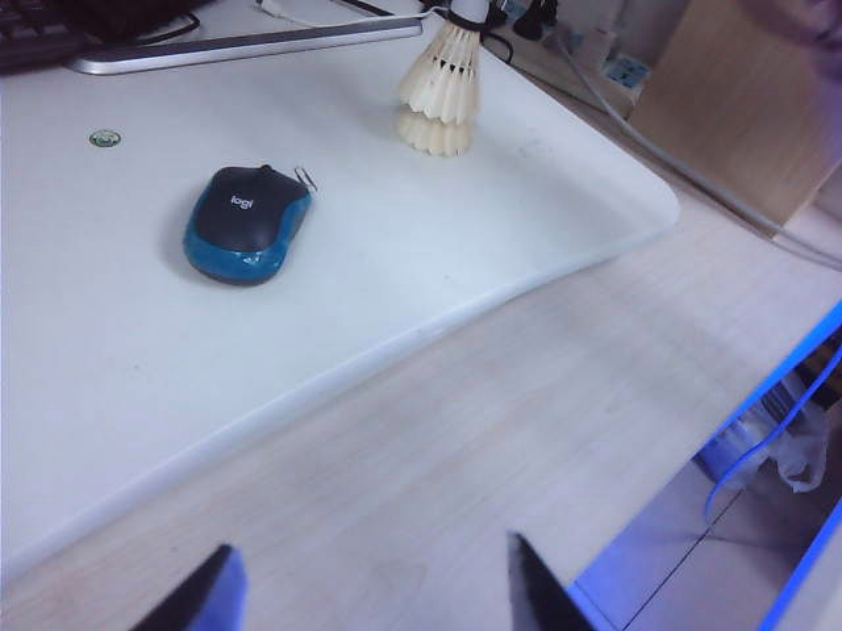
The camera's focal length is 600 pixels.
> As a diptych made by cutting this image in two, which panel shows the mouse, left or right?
Left
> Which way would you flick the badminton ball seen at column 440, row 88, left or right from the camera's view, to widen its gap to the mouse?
Right
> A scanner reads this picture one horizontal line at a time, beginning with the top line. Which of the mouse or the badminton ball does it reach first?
The badminton ball
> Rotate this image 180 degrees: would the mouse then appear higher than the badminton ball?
Yes
